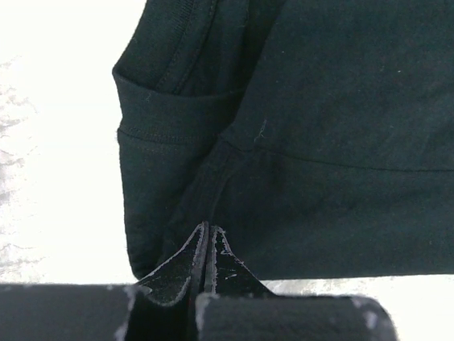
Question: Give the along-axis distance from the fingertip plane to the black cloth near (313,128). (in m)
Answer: Around 0.044m forward.

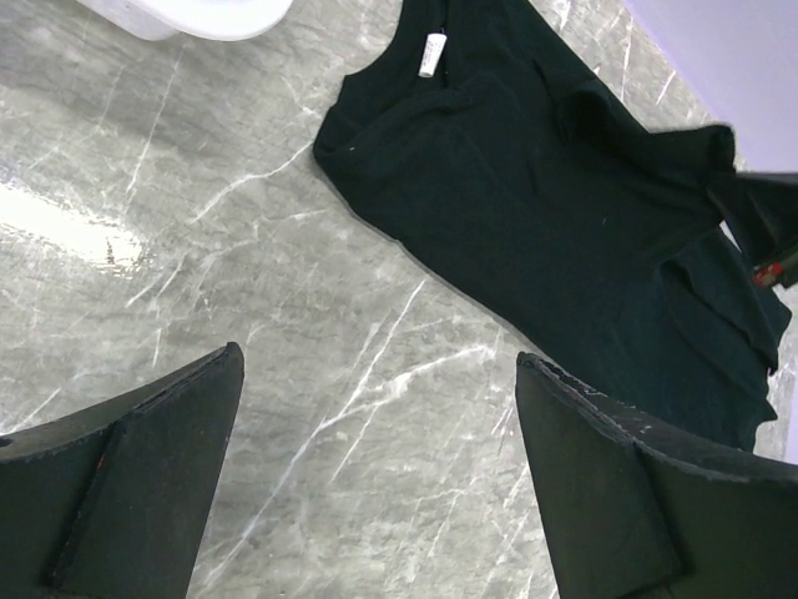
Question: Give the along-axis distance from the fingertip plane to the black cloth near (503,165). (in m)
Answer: Around 0.252m forward.

